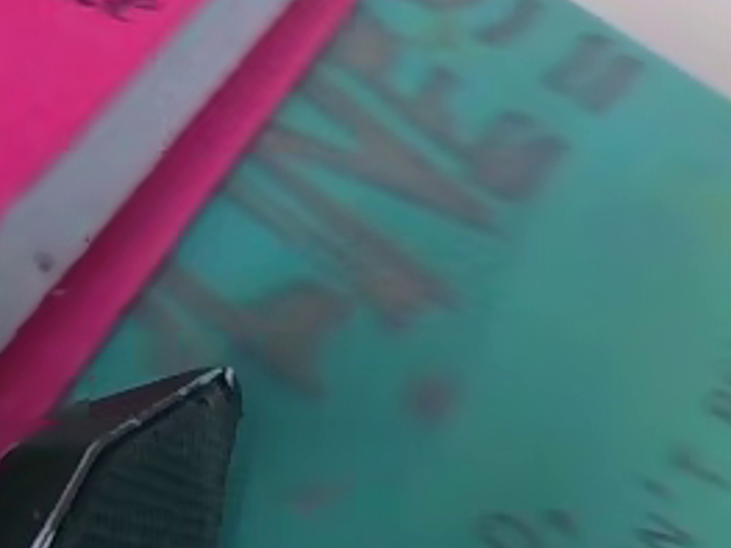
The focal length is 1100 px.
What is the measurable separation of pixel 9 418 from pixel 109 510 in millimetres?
26

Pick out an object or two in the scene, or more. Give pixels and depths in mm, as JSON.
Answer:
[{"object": "teal book", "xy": [701, 454], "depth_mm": 111}]

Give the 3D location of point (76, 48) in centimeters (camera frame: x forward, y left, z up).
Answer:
(10.1, 2.5, 2.0)

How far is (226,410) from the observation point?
99mm

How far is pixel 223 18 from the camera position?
0.375 ft

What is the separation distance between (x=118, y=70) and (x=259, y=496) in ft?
0.13

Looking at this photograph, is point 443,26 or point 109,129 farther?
point 443,26

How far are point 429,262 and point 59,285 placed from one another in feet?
0.12

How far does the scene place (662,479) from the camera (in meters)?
0.11

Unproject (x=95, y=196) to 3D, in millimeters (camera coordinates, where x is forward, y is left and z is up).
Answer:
(105, 24, 7)

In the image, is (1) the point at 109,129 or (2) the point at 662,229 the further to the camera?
(2) the point at 662,229

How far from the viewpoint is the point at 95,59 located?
0.10 metres

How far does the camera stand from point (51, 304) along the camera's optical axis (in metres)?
0.11

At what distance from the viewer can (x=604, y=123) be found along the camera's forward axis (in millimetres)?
134

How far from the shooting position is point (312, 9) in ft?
0.46

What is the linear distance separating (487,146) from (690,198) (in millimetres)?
25

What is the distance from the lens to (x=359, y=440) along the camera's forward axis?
0.11 metres
